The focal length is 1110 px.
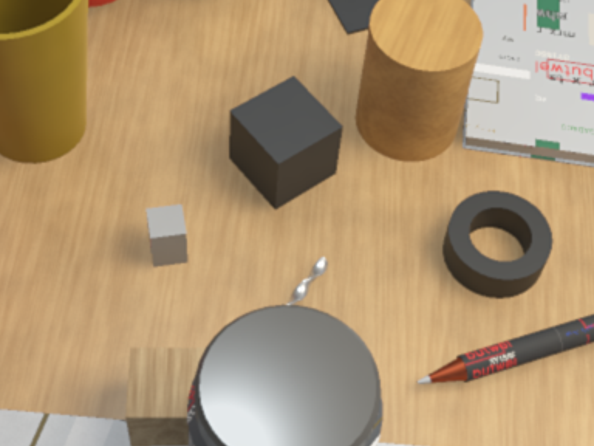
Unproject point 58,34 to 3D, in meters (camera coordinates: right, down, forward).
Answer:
(-0.106, -0.083, 0.503)

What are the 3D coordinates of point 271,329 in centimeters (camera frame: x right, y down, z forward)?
(-0.9, 3.8, 39.8)

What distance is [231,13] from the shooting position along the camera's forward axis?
649 mm

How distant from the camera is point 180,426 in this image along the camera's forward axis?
48.3 cm

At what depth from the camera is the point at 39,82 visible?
0.523m

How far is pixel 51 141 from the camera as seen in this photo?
0.569 metres

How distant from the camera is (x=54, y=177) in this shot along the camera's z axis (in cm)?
57.9

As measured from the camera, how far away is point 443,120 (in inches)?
22.51

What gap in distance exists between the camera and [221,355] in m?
0.391

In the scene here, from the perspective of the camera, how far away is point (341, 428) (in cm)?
37.9

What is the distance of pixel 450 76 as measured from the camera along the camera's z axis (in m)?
0.542

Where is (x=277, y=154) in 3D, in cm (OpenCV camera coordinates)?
(-0.9, -3.3, 54.4)
